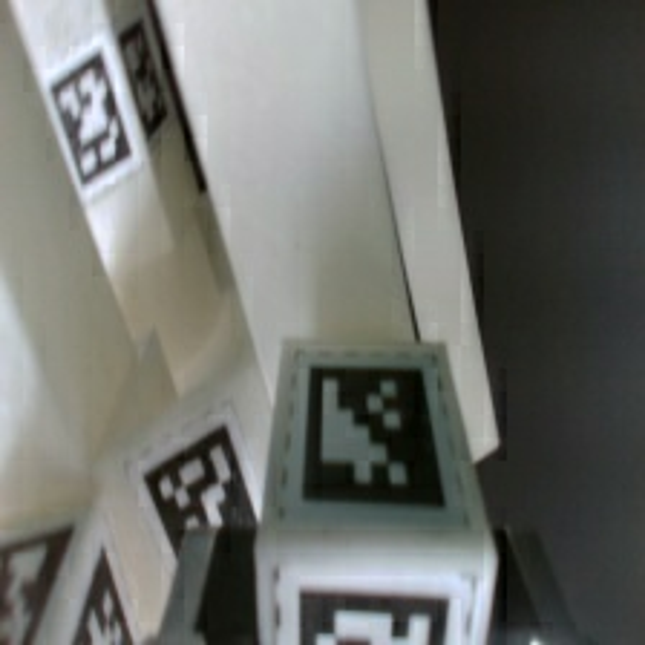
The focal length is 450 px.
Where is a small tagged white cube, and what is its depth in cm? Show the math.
Location: (375, 528)
Opposite edges: (266, 493), (479, 493)
Apparent size = 479 - 266 = 213 px
Real size ≈ 3.0 cm
Depth = focal length · real size / apparent size = 450 · 3.0 / 213 = 6.3 cm
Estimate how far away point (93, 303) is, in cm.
11.3
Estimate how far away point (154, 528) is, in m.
0.101
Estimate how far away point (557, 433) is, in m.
0.213
